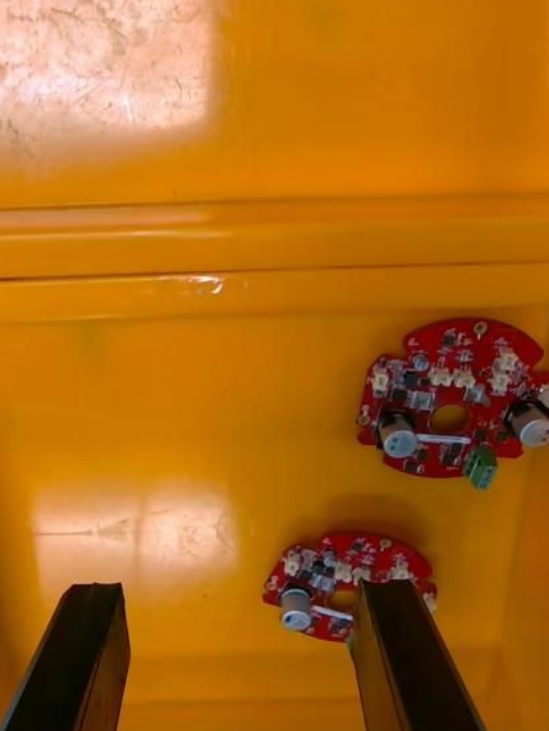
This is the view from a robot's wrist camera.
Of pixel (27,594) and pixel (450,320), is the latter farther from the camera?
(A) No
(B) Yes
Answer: A
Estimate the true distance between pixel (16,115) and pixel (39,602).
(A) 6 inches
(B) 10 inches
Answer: B
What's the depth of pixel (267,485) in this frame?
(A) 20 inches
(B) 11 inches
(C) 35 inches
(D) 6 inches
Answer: B
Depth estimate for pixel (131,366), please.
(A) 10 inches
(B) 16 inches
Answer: A
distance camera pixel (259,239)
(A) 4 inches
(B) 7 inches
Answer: B
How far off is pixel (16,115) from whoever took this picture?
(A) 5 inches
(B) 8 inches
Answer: B
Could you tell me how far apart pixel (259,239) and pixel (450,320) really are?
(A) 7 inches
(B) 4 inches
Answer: B
